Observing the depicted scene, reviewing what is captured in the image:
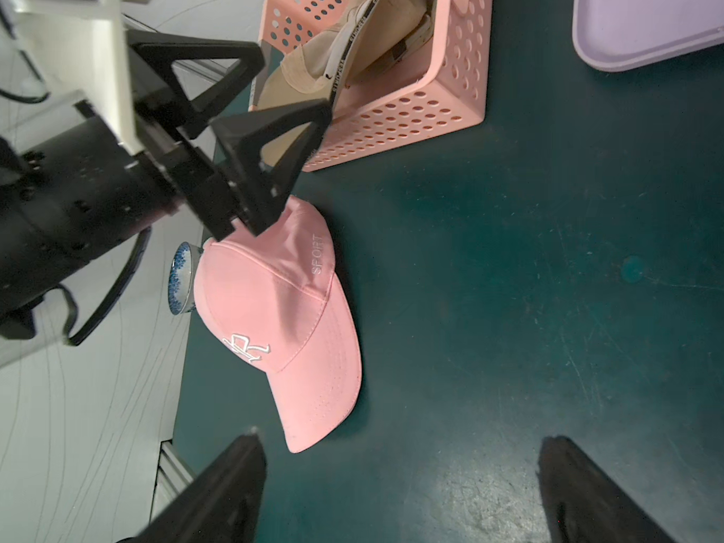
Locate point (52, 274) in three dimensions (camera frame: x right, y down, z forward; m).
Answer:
(-0.158, 0.001, 0.199)

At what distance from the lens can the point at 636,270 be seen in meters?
0.201

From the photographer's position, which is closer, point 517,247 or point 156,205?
point 156,205

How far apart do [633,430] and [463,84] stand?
0.245m

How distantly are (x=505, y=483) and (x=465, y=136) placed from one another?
0.844ft

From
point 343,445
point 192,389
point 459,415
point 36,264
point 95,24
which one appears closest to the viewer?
point 95,24

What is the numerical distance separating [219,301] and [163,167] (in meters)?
0.192

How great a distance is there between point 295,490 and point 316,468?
1.76 inches

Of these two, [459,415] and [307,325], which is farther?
[307,325]

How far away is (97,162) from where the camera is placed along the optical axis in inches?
7.42

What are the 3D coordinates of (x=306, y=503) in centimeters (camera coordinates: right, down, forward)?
(-5.7, 23.2, 40.0)

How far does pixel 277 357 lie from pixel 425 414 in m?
0.171

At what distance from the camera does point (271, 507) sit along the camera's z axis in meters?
0.447

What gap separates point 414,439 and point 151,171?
263mm

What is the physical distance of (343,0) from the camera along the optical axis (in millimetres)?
449

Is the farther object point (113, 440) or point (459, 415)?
point (113, 440)

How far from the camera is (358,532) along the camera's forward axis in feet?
1.111

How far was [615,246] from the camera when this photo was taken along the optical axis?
210mm

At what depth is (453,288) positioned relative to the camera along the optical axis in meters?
0.295

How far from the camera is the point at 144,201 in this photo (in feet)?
0.672

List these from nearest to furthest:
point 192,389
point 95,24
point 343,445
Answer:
point 95,24, point 343,445, point 192,389

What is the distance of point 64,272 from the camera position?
0.666ft

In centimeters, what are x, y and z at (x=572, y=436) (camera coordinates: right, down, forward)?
(13.4, 9.6, 21.6)
